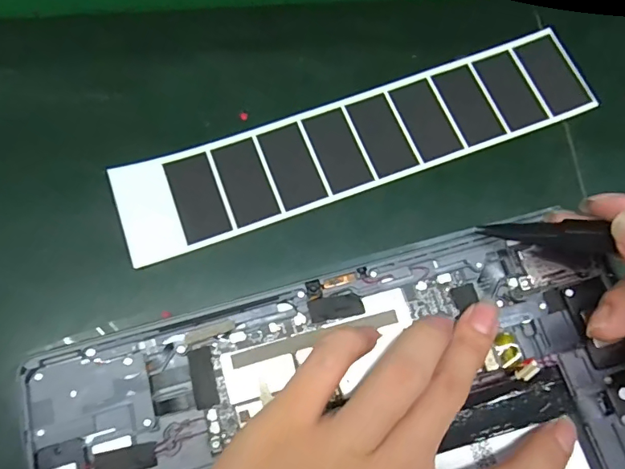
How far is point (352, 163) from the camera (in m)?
0.260
